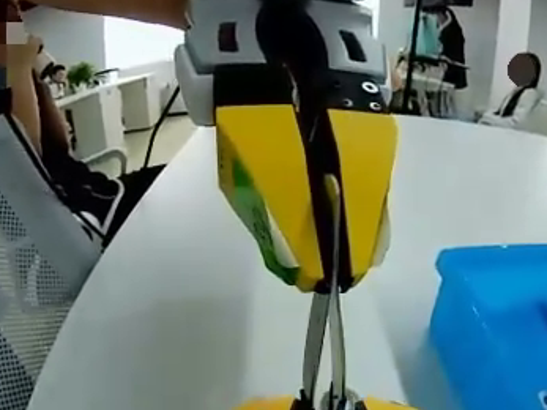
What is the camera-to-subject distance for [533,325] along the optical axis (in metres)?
0.163

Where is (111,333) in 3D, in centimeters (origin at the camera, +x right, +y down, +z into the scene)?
(-11.0, 7.8, 18.9)

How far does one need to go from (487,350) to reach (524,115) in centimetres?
213.2

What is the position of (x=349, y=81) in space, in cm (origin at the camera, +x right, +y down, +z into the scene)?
(2.3, -4.1, 10.3)

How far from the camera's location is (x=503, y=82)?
129.06 inches

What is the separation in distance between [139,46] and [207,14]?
190.08 inches

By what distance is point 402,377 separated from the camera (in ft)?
0.490

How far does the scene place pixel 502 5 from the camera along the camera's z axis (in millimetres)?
3020

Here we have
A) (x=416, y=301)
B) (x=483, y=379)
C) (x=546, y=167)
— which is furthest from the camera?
(x=546, y=167)

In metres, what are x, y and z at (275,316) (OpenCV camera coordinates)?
(0.000, 0.069, 0.199)

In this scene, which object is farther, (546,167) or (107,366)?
(546,167)

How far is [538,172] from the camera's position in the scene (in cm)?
44.5

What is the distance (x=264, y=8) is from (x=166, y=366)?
0.610ft

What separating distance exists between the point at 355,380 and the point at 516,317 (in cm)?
12.5

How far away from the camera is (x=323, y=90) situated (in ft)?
0.324

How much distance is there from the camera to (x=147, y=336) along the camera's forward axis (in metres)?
0.187

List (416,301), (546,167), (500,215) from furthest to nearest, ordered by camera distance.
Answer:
(546,167) > (500,215) > (416,301)

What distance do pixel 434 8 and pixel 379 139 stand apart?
2076 millimetres

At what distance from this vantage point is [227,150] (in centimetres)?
8.6

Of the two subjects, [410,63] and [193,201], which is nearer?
[193,201]

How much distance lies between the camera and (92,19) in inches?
146.58

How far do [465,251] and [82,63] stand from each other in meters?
3.945

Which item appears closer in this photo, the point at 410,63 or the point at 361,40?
the point at 361,40
